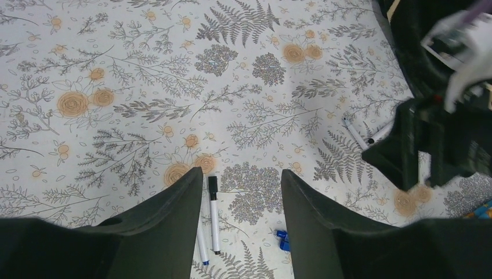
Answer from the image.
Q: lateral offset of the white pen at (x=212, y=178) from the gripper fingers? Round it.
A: left 5 cm
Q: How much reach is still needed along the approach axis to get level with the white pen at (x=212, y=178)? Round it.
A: about 11 cm
